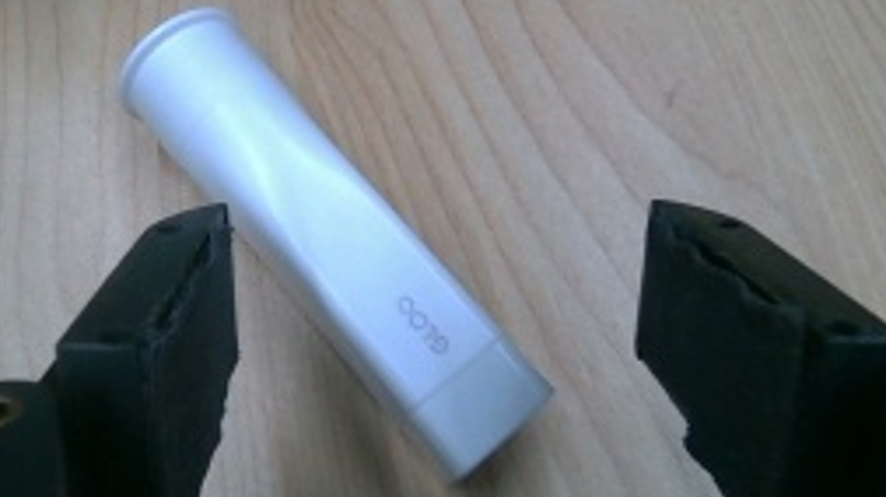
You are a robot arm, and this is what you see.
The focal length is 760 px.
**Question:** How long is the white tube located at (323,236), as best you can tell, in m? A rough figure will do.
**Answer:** 0.09 m.

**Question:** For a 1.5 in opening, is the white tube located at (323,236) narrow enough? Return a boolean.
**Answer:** True

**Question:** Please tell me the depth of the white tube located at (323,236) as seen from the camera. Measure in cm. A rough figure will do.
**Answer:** 12 cm.

